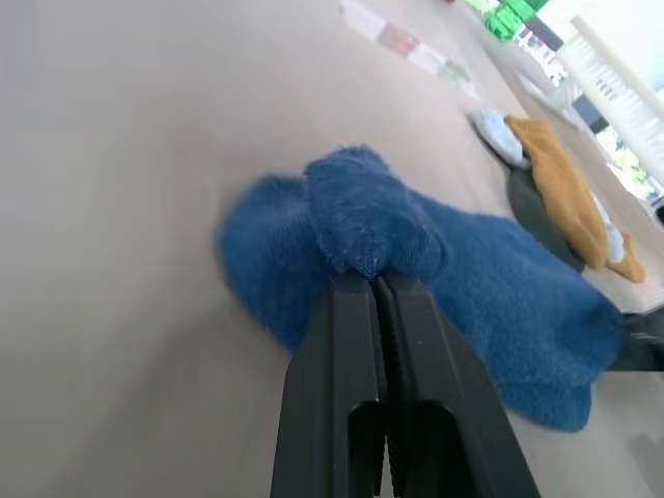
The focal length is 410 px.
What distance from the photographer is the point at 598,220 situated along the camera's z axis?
294mm

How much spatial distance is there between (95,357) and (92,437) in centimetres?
1.5

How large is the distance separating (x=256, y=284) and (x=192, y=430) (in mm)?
40

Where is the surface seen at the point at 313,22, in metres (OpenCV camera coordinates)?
(-0.012, -0.143, 0.253)

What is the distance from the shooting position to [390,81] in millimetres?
271

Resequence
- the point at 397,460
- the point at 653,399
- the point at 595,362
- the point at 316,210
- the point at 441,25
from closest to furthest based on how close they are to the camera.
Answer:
the point at 397,460, the point at 316,210, the point at 595,362, the point at 653,399, the point at 441,25

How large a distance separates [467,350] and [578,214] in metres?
0.26

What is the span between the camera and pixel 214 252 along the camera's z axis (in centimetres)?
11.2

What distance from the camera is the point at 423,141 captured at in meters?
0.24

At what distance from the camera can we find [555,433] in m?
0.16

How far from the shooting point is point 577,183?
0.30 m

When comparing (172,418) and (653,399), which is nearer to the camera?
(172,418)

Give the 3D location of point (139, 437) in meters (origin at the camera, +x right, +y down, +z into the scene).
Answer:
(-0.037, 0.036, 0.078)

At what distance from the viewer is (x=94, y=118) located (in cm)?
11.4

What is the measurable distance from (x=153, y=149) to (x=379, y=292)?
0.266ft

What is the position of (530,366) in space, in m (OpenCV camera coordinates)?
(0.076, 0.045, 0.155)

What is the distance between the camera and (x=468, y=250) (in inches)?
6.08

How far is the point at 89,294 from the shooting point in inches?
3.43

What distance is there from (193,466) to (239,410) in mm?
15

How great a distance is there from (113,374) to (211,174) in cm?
6.8

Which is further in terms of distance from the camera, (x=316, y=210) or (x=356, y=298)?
(x=316, y=210)

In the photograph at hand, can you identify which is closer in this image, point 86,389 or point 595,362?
point 86,389

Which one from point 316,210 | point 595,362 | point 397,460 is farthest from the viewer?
point 595,362
